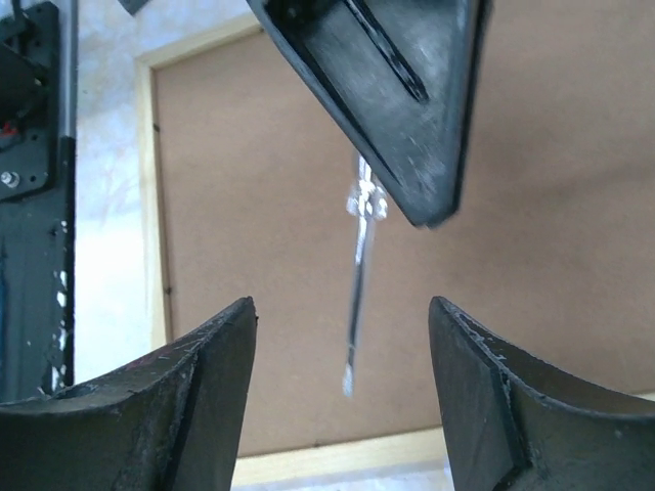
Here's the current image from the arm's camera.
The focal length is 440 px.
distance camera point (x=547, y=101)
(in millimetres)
270 mm

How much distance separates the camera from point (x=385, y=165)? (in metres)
0.132 m

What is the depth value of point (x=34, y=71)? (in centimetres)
40.9 cm

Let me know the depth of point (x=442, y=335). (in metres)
0.124 m

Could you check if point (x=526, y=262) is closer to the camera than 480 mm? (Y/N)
Y

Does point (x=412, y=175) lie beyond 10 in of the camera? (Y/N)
N

